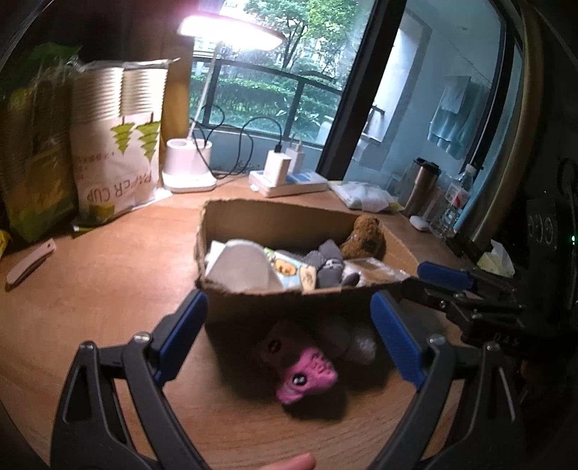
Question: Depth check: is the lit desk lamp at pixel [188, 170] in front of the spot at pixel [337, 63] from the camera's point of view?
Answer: yep

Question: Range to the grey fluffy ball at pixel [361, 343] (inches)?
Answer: 7.0

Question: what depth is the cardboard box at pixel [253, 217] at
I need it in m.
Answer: 0.272

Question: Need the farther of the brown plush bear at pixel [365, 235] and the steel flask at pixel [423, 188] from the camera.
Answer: steel flask

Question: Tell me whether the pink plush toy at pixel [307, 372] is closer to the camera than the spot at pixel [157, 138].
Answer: yep

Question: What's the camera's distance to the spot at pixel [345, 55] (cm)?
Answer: 47.6

